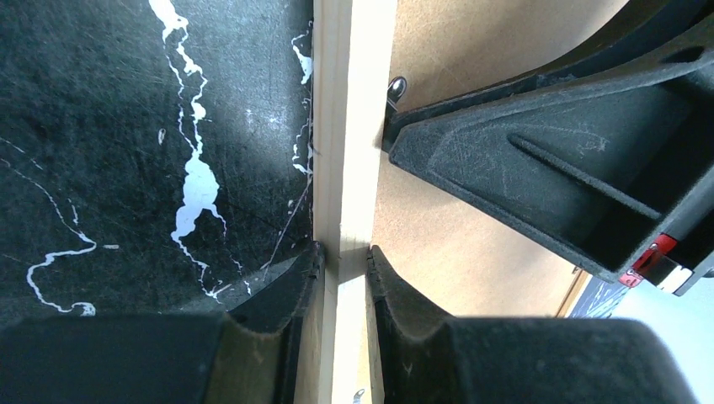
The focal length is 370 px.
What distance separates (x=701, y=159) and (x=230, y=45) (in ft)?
0.431

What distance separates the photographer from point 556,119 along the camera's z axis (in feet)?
0.345

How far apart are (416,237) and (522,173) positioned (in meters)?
0.072

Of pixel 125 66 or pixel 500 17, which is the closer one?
pixel 125 66

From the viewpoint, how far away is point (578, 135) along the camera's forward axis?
0.350 feet

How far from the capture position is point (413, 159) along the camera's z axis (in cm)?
11.0

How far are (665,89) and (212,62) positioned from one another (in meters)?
0.125

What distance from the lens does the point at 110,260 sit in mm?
108

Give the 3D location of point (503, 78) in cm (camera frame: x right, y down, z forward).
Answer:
(6.6, -5.4, 15.5)

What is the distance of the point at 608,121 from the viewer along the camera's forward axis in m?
0.105

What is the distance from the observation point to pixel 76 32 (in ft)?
0.256

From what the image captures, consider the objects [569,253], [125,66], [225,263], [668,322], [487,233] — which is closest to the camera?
[125,66]

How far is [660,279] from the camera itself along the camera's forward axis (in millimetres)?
109

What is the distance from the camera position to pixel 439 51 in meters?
0.128

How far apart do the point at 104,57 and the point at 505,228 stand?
216 mm

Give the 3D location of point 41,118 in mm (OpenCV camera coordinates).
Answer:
(-71, -20, 82)

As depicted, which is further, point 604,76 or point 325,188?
point 325,188
